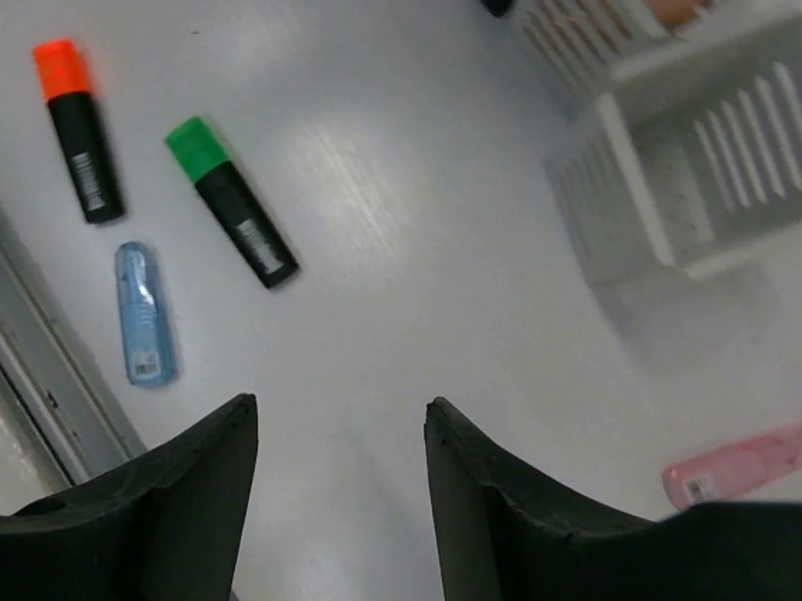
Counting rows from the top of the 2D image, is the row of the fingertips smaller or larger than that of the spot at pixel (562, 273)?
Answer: larger
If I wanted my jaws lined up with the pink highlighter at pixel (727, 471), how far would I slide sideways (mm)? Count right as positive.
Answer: 205
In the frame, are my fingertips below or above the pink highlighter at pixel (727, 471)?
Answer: above
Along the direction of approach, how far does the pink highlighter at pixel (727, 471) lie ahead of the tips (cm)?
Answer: 5.7
